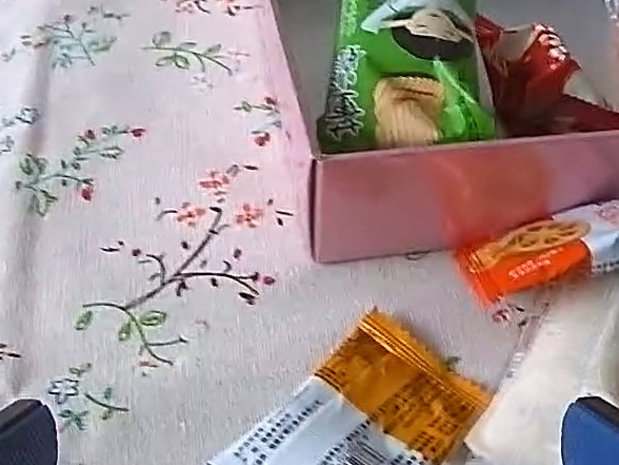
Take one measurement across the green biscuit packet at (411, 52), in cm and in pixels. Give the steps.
Actual size: about 4.8 cm
Edges: (334, 58), (477, 48)
Size in the image = sqrt((477 - 334)^2 + (58 - 48)^2) = 143 px
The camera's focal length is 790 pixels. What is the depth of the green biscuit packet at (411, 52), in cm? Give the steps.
Distance = focal length * actual size / size in the image = 790 * 4.8 / 143 = 26.5 cm
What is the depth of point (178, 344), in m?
0.227
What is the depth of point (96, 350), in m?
0.226
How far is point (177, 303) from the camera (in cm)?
23.8
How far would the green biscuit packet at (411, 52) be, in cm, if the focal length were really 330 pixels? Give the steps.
Distance = focal length * actual size / size in the image = 330 * 4.8 / 143 = 11.1 cm
